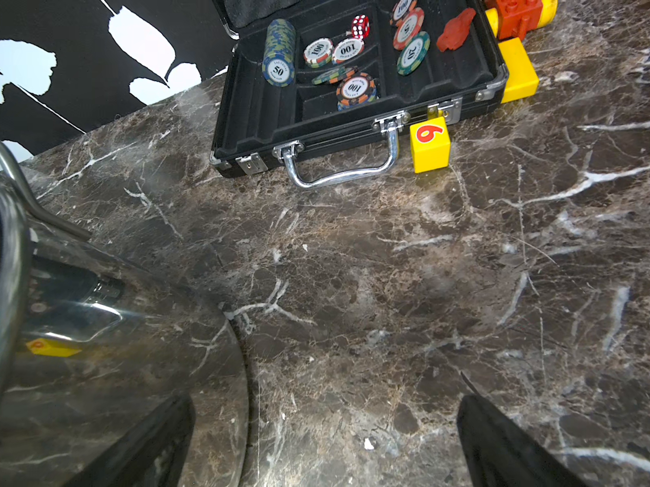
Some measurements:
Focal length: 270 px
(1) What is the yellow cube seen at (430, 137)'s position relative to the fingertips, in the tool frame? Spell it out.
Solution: Eight centimetres to the right, seven centimetres up and seventeen centimetres forward.
